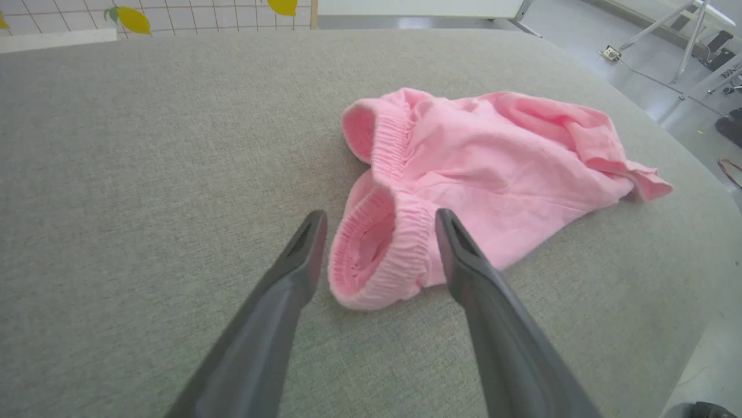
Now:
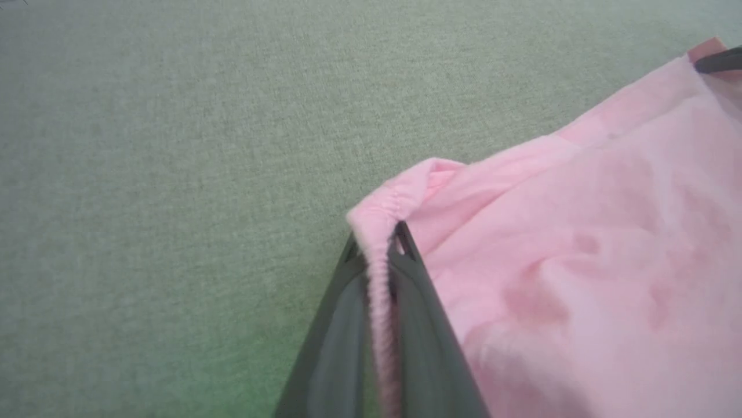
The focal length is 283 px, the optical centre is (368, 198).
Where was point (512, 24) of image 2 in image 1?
[265, 90]
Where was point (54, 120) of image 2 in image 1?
out of view
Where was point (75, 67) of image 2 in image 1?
out of view
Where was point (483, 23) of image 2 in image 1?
[237, 92]
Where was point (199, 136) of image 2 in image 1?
out of view
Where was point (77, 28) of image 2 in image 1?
out of view
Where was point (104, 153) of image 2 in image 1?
out of view
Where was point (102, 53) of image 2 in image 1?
out of view
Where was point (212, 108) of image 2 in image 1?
out of view
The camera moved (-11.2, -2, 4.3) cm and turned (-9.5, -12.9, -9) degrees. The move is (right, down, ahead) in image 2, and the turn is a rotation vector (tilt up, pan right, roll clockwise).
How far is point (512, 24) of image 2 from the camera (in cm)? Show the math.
Same point in image 1: (265, 90)
Lens distortion: small
Corrected for the turn = (265, 90) rotated by (9.5, 12.9, 9) degrees = (349, 28)
Disparity in x = 349 - 512 = -163 px
Pixels from centre = 349 - 368 = -19 px
Depth = (focal length * move right - pixels from centre * move ahead) / disparity = (283 * (-11.2) - (-19) * 4.3) / (-163) = (-3169.6 - (-81.7)) / (-163) = -3087.9 / (-163) = 18.9 cm
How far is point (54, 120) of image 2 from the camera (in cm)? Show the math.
Same point in image 1: out of view, so can't triangulate
Estimated depth ~ 12.6 cm
